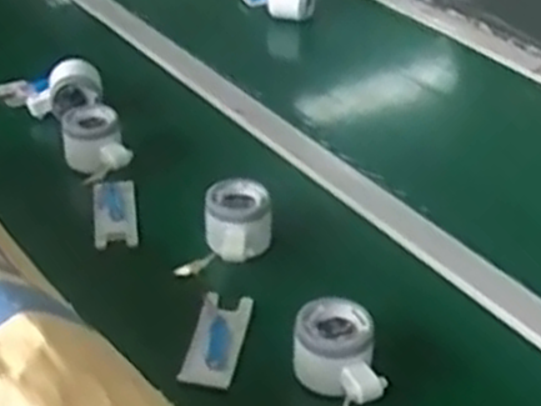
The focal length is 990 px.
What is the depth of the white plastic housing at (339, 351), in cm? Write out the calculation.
Opposite edges: (337, 297), (337, 398)
Real size ≈ 7.6 cm
Size in pixels = 398 - 297 = 101 px
Distance from the camera = focal length · real size / size in pixels = 990 · 7.6 / 101 = 74.5 cm
